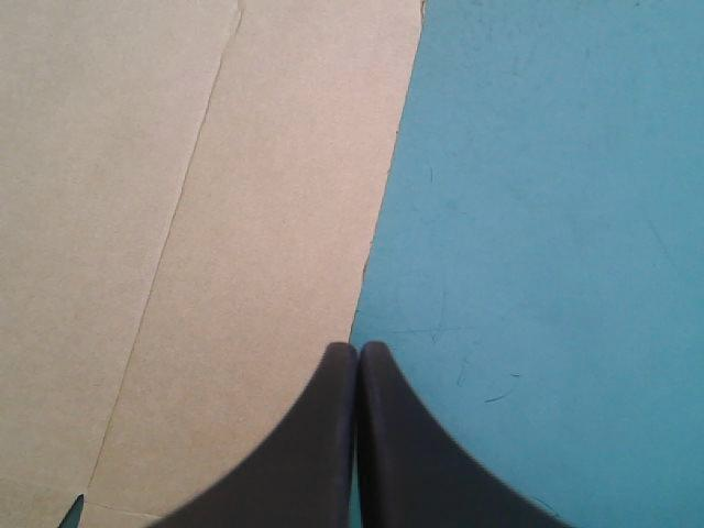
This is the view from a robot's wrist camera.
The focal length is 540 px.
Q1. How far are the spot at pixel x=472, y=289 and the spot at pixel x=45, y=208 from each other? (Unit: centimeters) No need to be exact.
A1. 21 cm

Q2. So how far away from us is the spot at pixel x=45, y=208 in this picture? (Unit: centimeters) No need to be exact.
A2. 27 cm

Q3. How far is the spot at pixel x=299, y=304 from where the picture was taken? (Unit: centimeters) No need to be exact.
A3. 27 cm

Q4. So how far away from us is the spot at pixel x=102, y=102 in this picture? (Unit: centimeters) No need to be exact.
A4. 28 cm

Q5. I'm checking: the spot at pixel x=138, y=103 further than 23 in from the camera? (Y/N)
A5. N

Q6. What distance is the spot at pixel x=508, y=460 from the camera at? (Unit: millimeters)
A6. 257 mm

